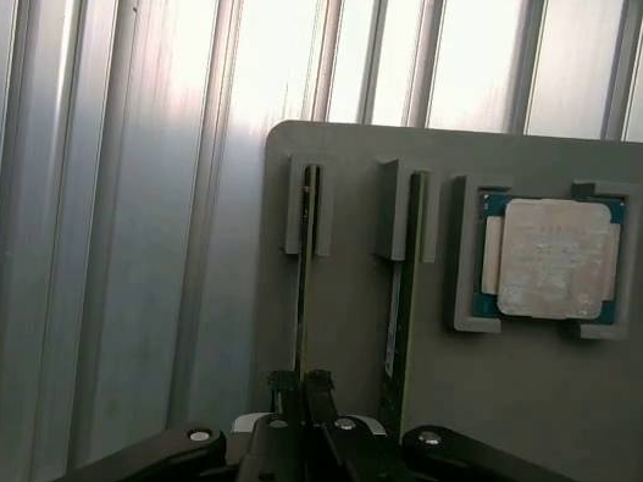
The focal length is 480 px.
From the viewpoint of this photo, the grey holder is 19 centimeters away.
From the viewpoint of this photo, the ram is 17 centimeters away.
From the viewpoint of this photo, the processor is 17 centimeters away.
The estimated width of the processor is 5 centimeters.
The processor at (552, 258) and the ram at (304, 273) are 9 centimeters apart.
